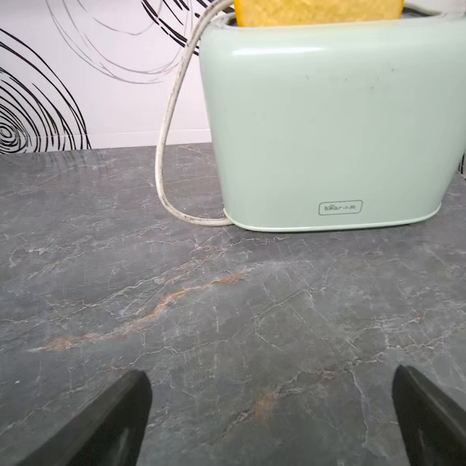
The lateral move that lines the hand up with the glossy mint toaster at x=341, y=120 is 1.9 inches right.
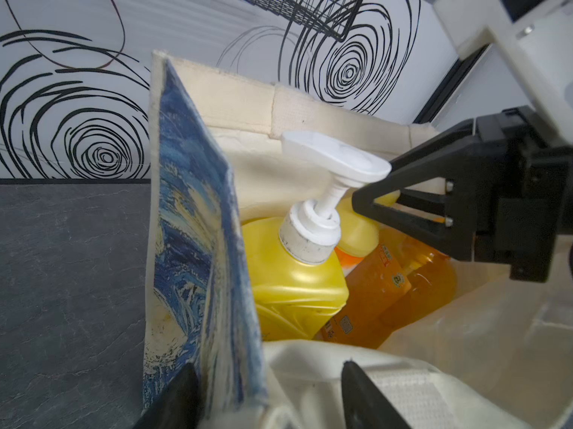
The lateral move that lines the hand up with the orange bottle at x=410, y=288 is 5.6 inches right.
